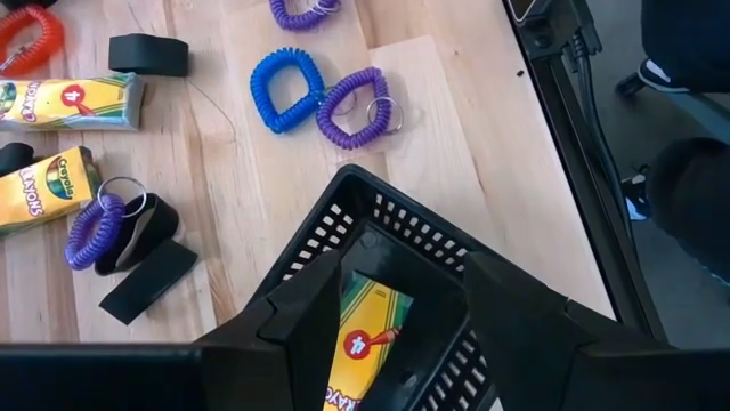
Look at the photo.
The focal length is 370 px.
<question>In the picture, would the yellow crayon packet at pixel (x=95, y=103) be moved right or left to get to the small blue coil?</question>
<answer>Right</answer>
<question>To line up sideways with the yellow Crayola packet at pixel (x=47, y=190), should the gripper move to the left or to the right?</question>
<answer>Left</answer>
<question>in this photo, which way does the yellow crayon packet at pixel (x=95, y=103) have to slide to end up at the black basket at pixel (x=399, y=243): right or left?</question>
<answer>Right</answer>
